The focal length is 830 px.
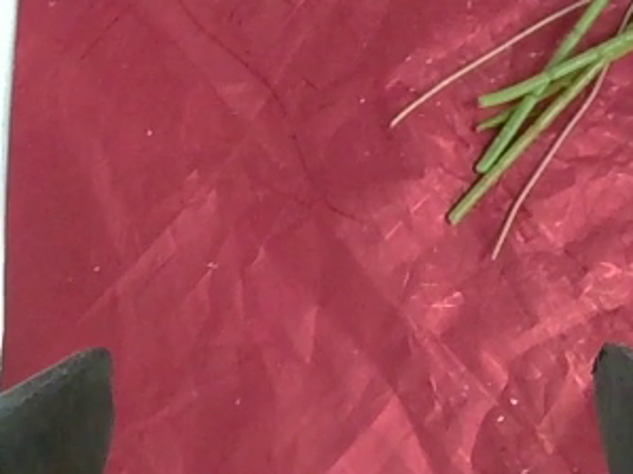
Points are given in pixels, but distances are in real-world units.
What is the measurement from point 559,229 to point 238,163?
13.7cm

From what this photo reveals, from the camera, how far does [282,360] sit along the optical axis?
341 mm

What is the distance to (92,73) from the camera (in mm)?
346

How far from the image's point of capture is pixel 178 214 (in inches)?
13.56

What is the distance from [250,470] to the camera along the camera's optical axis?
339mm

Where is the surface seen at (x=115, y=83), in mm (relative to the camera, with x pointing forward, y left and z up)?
(347, 82, 63)

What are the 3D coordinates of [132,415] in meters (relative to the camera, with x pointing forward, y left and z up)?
(0.341, 0.075, -0.073)

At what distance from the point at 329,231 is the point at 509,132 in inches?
3.37

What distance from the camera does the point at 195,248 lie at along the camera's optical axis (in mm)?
344

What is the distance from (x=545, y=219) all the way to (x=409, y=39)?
0.309 feet

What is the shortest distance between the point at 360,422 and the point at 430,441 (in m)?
0.030

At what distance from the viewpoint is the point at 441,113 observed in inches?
13.61

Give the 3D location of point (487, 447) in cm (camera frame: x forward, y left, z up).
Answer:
(33.8, -7.2, -8.8)

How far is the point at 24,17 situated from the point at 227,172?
10.4 centimetres

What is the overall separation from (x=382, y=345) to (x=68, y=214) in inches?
5.49

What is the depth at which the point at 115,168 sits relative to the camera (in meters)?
0.345

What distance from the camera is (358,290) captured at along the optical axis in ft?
1.125

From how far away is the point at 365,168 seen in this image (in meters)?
0.345
